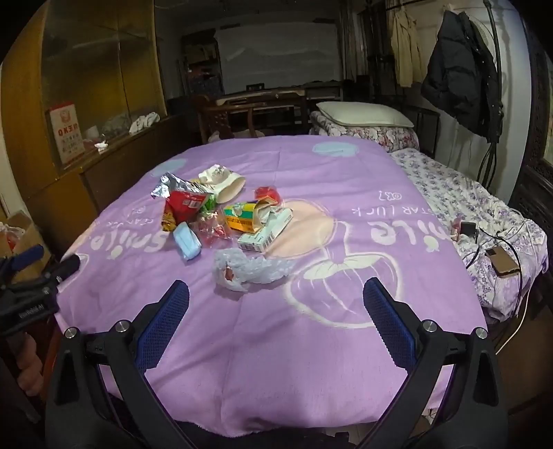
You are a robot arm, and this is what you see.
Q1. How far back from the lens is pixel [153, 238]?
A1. 36.6 centimetres

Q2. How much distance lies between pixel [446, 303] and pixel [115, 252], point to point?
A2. 52.7 centimetres

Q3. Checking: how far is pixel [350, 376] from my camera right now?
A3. 16.3 centimetres

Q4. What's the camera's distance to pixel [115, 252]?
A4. 30.8 centimetres

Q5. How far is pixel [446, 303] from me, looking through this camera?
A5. 18.9 centimetres

